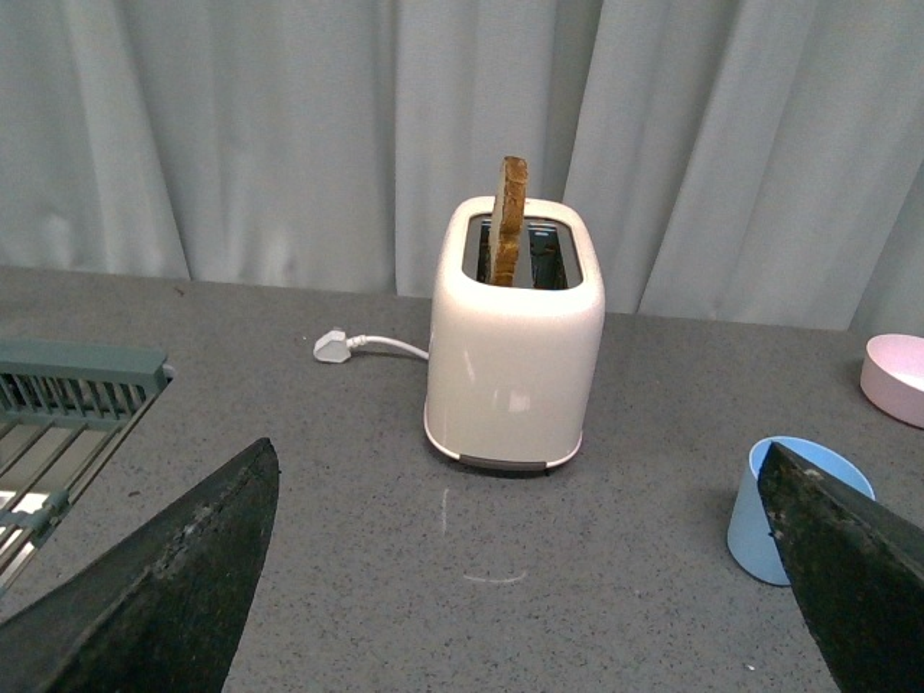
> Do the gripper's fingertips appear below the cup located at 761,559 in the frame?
No.
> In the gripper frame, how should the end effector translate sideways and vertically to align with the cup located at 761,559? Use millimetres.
The gripper should go 200 millimetres right and 257 millimetres down.
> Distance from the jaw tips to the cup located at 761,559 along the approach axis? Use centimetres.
Around 19.6 centimetres forward.
